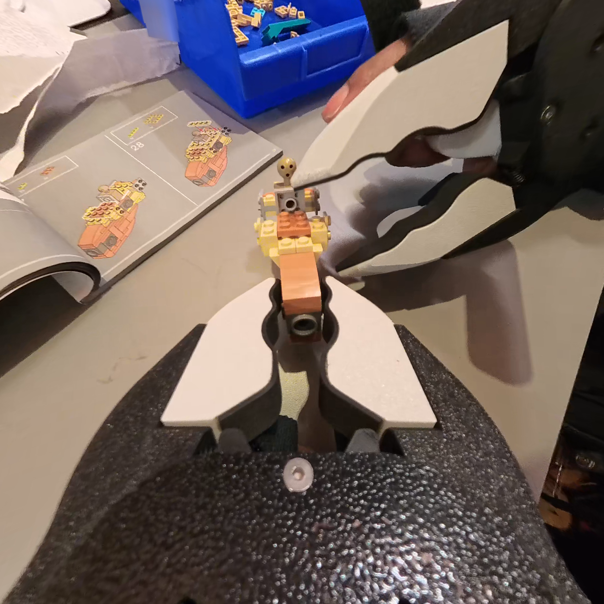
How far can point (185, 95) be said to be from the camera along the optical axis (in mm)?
248

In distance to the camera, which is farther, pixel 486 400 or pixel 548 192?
pixel 486 400

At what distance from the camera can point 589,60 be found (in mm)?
96

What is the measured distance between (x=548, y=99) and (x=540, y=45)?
0.062 feet

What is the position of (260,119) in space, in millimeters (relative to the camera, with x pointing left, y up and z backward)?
(41, 178, -248)

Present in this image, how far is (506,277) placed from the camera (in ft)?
0.642

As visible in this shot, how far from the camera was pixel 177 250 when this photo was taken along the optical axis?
0.184 metres

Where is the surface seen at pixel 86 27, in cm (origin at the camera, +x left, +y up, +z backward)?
(24.6, 31.2, -28.8)

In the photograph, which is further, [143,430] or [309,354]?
[309,354]

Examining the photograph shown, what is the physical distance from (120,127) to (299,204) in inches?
8.31

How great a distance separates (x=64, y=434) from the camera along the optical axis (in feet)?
0.440

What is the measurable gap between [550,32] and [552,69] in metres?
0.012

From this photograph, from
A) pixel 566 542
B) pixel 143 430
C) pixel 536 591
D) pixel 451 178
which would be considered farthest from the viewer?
pixel 566 542

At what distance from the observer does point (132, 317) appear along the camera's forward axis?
16.2 centimetres

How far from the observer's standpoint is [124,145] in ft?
0.707

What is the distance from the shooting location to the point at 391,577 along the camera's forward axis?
1.49 inches

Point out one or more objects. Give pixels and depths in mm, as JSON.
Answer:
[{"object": "blue bin", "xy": [277, 65], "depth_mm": 208}, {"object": "open instruction booklet", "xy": [130, 196], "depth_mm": 195}, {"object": "grey table", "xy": [163, 327], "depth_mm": 161}]

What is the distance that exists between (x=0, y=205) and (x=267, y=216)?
152 mm
